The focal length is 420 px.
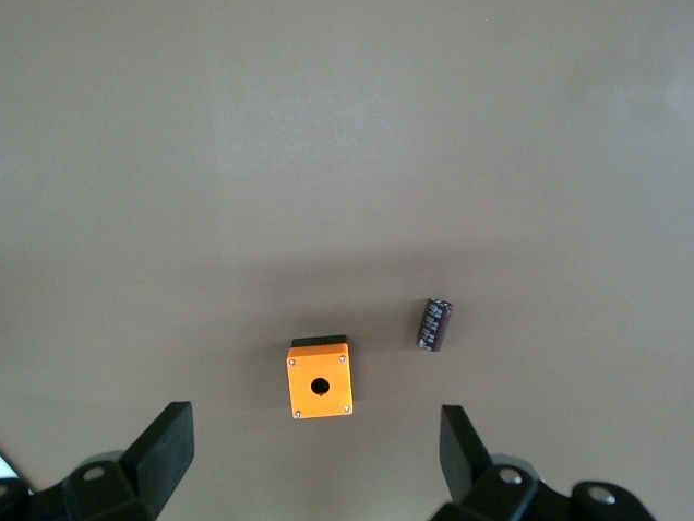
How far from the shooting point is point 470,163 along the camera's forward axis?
1.659 ft

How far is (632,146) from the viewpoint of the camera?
1.659ft

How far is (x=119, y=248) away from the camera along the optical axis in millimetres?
516

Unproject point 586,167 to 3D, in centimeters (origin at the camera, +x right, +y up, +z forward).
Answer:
(29.2, 11.3, 50.9)

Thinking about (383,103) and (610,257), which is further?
(610,257)

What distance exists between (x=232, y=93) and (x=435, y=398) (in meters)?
0.458

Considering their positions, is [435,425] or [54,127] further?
[435,425]

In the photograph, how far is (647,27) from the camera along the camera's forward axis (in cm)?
48.2

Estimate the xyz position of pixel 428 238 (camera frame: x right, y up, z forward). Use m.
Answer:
(0.100, 0.027, 0.521)

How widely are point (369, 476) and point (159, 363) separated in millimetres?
322

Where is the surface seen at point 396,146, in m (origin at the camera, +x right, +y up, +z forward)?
(0.059, 0.134, 0.500)

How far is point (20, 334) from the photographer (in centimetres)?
53.3

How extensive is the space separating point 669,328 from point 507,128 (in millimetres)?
344

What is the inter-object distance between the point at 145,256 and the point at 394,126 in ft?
1.116

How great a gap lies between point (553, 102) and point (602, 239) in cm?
18.1

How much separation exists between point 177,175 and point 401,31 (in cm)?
30.8

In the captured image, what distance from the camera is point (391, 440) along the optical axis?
1.874 ft

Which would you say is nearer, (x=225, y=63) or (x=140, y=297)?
(x=225, y=63)

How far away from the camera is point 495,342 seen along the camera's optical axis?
0.548 metres

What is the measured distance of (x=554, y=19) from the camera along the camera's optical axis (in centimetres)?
47.8

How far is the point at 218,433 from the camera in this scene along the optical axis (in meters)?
0.564
